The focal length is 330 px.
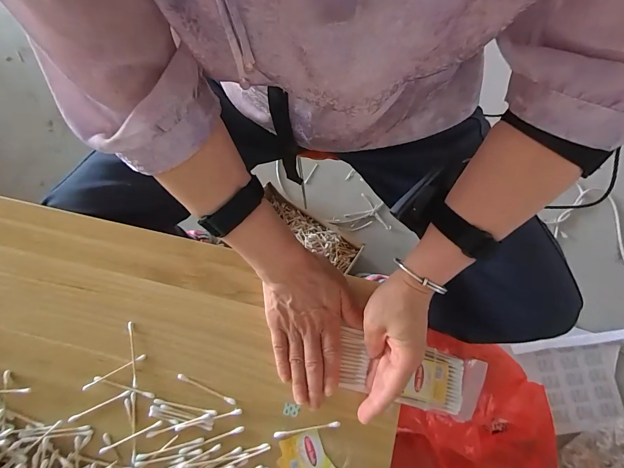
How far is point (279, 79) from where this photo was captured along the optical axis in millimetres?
236

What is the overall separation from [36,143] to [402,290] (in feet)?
3.772

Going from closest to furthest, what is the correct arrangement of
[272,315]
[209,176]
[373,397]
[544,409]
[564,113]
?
[564,113] → [209,176] → [373,397] → [272,315] → [544,409]

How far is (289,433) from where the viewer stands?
1.165 feet

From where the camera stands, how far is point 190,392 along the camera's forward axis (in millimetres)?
363

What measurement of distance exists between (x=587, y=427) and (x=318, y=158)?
0.905 meters

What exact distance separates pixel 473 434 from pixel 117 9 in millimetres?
807

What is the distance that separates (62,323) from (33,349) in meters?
0.042

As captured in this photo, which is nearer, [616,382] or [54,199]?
[54,199]

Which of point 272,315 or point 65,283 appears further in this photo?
point 65,283

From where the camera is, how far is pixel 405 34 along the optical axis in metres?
0.189

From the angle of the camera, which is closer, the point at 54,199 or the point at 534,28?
the point at 534,28

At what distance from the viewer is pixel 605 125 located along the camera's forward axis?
0.712 ft

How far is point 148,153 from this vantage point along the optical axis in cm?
25.6

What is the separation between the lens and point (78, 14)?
0.637 feet

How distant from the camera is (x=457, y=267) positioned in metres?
0.309

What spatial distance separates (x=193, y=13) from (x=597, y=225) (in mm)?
1133

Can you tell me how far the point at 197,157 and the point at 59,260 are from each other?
0.267 metres

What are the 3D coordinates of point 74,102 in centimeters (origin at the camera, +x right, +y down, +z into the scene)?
(-17.9, -9.9, 24.4)

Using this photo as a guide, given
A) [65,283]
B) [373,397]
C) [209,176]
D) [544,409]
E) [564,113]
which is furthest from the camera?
[544,409]

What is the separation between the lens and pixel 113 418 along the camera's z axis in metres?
0.359

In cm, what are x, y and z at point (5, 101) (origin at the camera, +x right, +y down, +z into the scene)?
(-93.1, -40.4, 98.8)

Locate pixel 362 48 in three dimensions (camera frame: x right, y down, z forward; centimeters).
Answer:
(3.1, -11.4, 20.0)
